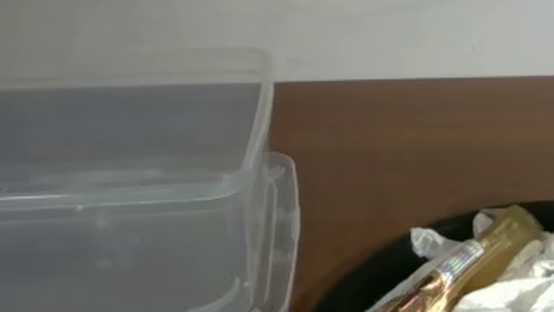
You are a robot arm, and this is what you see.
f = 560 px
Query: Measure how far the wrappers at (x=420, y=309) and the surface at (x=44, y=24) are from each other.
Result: 513 mm
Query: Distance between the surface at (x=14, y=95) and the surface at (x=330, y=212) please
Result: 252 mm
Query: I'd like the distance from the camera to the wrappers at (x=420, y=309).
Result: 282 mm
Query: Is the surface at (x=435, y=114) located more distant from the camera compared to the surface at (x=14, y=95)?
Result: yes
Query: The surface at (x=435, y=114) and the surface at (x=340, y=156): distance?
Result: 121 mm
